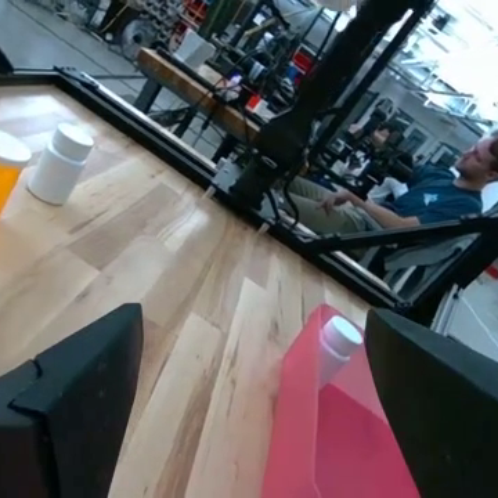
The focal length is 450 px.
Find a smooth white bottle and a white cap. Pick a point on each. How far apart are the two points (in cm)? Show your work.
Smooth white bottle: at (342, 336), depth ≈ 40.9 cm
White cap: at (0, 145), depth ≈ 33.2 cm
Gap across the image ≈ 31.7 cm
Depth gap = 40.9 - 33.2 = 7.7 cm
Straight-line distance = sqrt(gap across the image^2 + depth gap^2) = sqrt(31.7^2 + 7.7^2) = 32.6 cm
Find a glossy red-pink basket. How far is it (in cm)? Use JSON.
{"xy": [335, 454], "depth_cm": 38.2}
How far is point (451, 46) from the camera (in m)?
4.63
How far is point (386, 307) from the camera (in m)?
0.79
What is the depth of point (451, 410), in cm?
7.5
